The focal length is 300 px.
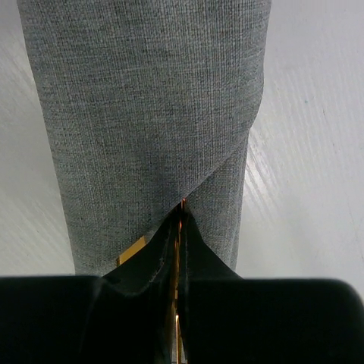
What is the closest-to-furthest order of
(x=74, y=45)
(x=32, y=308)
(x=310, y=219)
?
(x=32, y=308) → (x=74, y=45) → (x=310, y=219)

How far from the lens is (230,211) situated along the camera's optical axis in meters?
0.144

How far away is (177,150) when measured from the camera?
0.398 ft

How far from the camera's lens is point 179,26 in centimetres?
10.2

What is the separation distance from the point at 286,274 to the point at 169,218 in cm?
10.2

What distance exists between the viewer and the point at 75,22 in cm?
10.2

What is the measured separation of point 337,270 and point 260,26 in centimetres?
16.3

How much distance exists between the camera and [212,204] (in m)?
0.138

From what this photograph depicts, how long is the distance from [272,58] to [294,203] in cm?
7.9

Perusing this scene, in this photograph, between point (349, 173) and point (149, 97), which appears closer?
point (149, 97)

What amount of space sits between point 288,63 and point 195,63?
4.9 centimetres

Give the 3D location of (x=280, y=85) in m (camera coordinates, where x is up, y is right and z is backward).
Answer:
(0.044, 0.045, -0.136)

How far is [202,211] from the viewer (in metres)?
0.138

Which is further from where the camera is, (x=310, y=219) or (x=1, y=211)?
(x=310, y=219)

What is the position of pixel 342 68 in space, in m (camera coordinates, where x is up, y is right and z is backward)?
(0.052, 0.074, -0.135)

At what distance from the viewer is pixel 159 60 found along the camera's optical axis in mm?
107

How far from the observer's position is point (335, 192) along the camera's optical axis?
166 millimetres
